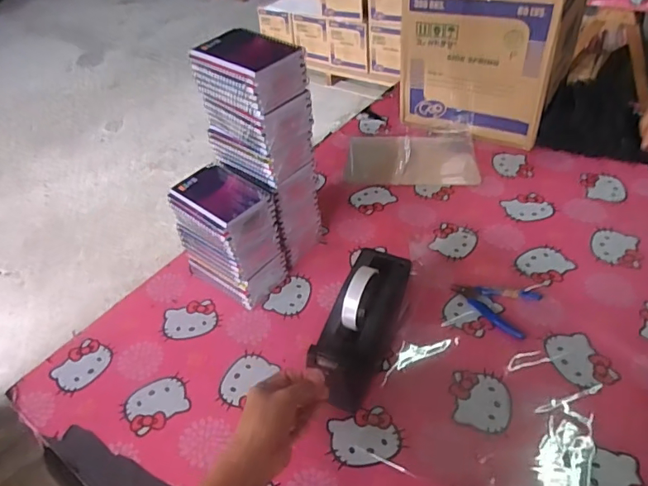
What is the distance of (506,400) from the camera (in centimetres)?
62.2

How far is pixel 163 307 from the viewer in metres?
0.786

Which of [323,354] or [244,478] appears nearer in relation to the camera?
[244,478]

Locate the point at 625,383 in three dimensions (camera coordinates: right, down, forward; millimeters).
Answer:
(378, 176, 626)

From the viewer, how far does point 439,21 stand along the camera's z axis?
0.962 m

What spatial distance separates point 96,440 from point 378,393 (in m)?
0.365

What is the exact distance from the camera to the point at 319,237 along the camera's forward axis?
2.857 ft

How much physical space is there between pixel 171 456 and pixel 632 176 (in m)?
0.927

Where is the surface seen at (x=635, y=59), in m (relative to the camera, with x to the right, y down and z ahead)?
(1.258, -0.741, 2.016)

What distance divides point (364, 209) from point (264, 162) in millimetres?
295

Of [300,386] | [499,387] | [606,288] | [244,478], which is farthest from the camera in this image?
[606,288]

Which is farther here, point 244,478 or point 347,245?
point 347,245

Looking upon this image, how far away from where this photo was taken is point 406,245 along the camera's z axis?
32.83 inches

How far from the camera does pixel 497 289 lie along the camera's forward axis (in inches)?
29.50

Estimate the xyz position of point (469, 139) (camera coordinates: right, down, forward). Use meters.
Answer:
(0.315, -0.226, 1.076)

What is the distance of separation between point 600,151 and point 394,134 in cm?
41.5

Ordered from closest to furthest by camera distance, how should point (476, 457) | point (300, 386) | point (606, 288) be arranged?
point (300, 386) < point (476, 457) < point (606, 288)

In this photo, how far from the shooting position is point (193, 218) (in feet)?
2.286

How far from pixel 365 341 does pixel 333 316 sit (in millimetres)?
54

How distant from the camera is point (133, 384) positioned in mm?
672

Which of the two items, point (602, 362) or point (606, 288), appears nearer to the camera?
point (602, 362)

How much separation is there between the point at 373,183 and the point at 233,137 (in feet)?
1.236

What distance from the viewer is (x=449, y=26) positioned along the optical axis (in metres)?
0.960
